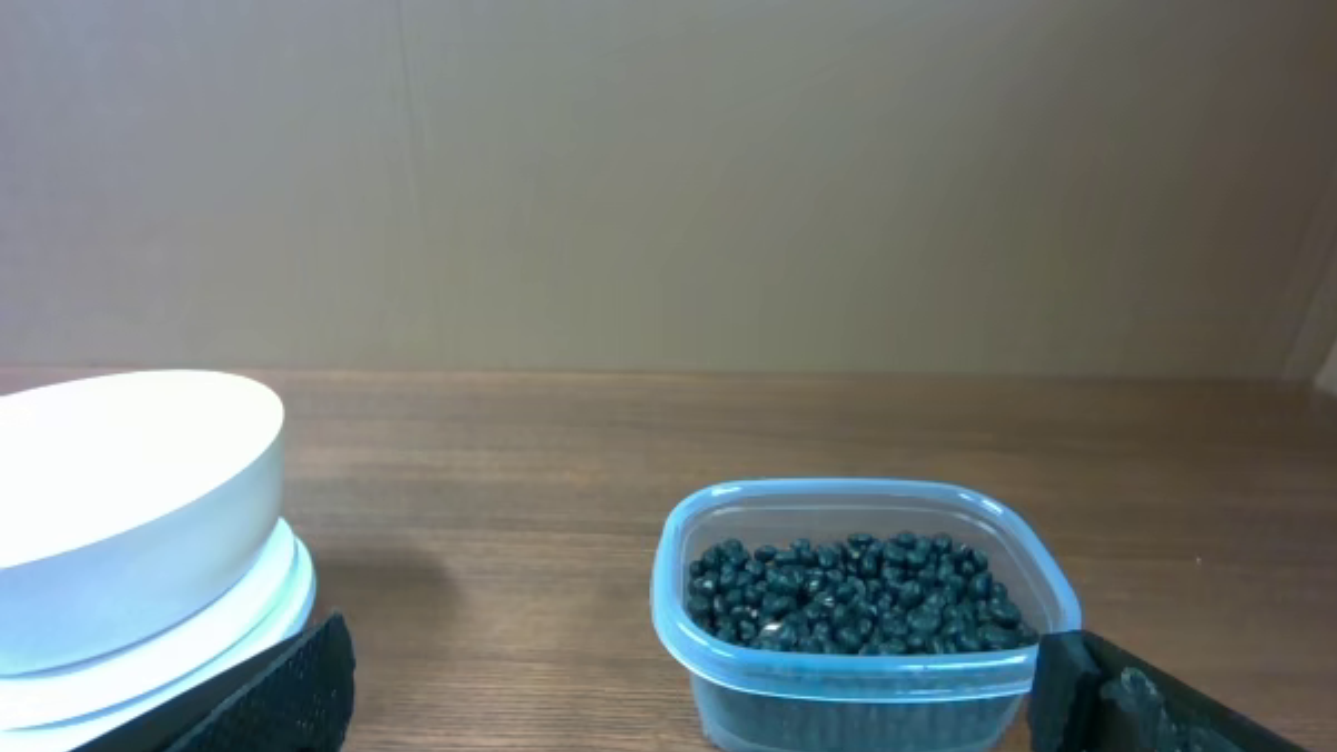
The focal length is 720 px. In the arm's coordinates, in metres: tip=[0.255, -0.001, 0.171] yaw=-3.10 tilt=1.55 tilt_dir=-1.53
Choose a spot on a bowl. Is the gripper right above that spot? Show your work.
Bowl: at (141, 452)
Where the gripper would land: below the image
Gap right in the image ≈ -0.292 m
Gap up in the image ≈ 0.251 m
Image right, in the arm's axes = (cos(yaw), sin(yaw)) = (cos(-3.10), sin(-3.10)) = (-0.999, -0.042)
Image up, in the arm's axes = (-sin(yaw), cos(yaw)) = (0.042, -0.999)
Move = gap right × image right + gap up × image up = -0.292 × (-0.999, -0.042) + 0.251 × (0.042, -0.999) = (0.302, -0.238) m
Goal = tip + move = (0.255, -0.001) + (0.302, -0.238) = (0.557, -0.239) m
Distance to move = √(0.302² + (-0.238)²) = 0.385 m
Lined up (within 0.02 m)? 0.385 ≥ 0.02, so no
